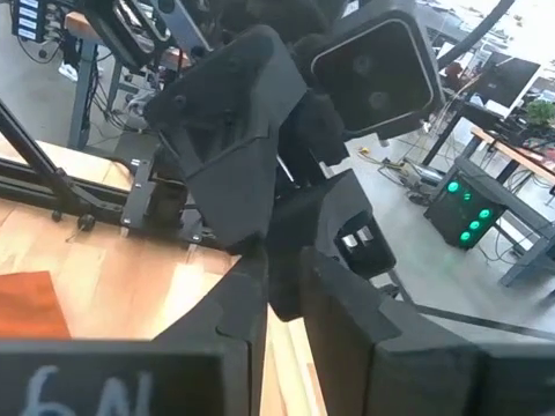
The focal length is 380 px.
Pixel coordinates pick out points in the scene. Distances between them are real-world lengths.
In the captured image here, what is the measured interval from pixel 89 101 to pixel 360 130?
1.801 m

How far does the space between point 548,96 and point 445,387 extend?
4.297 m

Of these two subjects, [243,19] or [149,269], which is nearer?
[243,19]

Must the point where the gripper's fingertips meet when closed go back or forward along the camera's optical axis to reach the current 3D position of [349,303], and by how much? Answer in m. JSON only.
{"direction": "back", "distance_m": 0.036}

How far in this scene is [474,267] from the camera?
10.091 feet

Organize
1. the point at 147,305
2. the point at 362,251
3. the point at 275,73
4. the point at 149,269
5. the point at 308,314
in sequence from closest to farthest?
the point at 308,314
the point at 275,73
the point at 362,251
the point at 147,305
the point at 149,269

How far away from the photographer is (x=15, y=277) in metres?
0.385

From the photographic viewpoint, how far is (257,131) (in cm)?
12.6

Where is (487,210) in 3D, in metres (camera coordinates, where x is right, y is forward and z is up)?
(1.625, 3.083, -0.022)

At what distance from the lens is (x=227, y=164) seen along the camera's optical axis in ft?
0.409

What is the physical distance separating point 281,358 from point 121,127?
2032 millimetres

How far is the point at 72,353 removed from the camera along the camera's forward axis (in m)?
0.032

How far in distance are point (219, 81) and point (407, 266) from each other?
105.90 inches

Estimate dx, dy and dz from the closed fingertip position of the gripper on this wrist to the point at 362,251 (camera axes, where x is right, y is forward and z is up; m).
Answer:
(0.047, 0.107, -0.006)

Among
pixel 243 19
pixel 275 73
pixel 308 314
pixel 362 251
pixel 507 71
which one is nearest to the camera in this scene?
pixel 308 314

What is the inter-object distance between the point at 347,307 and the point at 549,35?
493.2 centimetres

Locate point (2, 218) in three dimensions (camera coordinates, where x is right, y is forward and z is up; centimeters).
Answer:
(-37.1, 47.3, -1.5)

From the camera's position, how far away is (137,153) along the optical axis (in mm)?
1958

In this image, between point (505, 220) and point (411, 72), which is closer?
point (411, 72)

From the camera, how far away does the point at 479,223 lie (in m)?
3.146

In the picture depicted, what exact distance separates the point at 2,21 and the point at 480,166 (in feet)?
14.831

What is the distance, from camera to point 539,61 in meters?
3.424

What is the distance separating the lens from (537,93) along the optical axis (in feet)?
11.741

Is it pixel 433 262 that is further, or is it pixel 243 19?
pixel 433 262

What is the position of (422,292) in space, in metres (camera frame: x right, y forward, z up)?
(0.900, 2.445, -0.532)

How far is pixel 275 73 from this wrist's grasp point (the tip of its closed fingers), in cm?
7.7

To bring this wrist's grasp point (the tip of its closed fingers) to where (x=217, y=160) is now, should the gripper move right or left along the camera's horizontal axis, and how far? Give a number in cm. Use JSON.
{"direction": "left", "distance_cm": 2.1}
